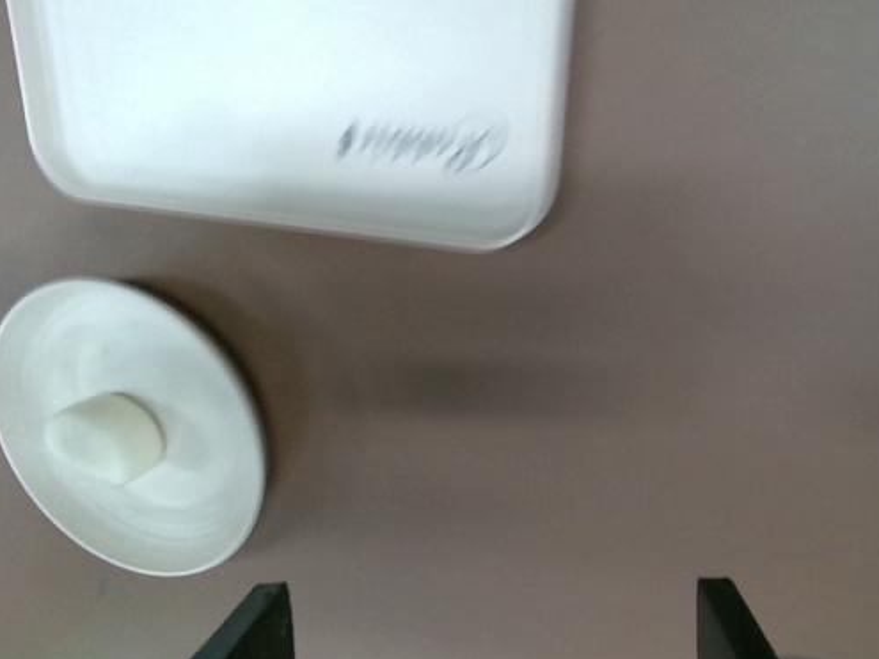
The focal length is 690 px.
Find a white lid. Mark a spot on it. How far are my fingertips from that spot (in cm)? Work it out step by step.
Where the fingertips would meet: pixel (495, 592), depth ≈ 16.4 cm
White lid: pixel (107, 434), depth ≈ 39.7 cm
Ahead = object depth - fingertip depth = 39.7 - 16.4 = 23.3 cm
Right of the fingertips ≈ -24.1 cm
Down from the fingertips ≈ -0.6 cm
Distance = sqrt(ahead^2 + right^2 + down^2) = sqrt(23.3^2 + (-24.1)^2 + (-0.6)^2) = 33.5 cm
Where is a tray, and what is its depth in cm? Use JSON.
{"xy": [306, 55], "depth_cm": 34.0}
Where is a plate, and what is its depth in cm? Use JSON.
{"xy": [190, 517], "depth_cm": 43.3}
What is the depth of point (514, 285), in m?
0.355
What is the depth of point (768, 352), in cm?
33.2
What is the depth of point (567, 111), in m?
0.322
